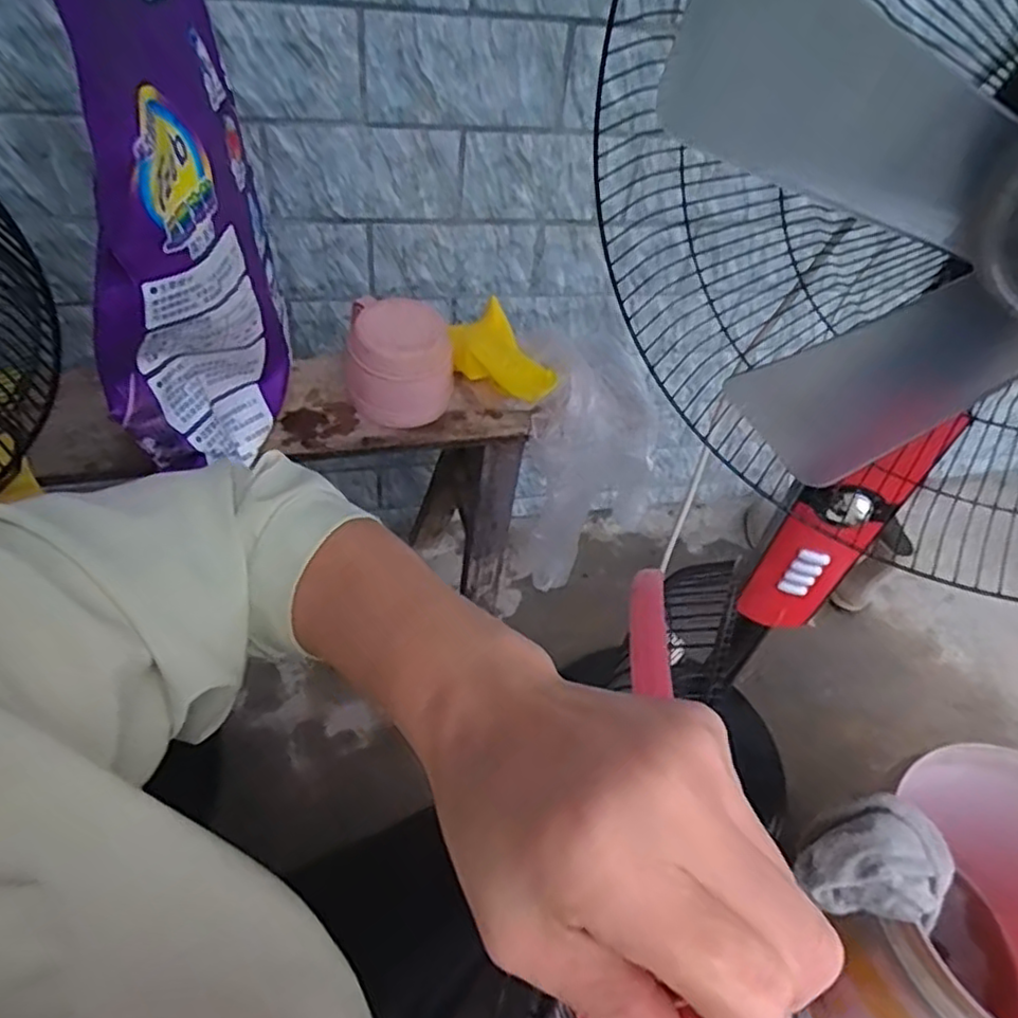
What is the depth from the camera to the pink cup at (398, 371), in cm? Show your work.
Edges: (400, 297), (400, 429)
True span across the line of sight ≈ 13.8 cm
Apparent span = 429 - 297 = 132 px
Focal length ≈ 710 px
Distance = focal length * true span / apparent span = 710 * 13.8 / 132 = 74.2 cm
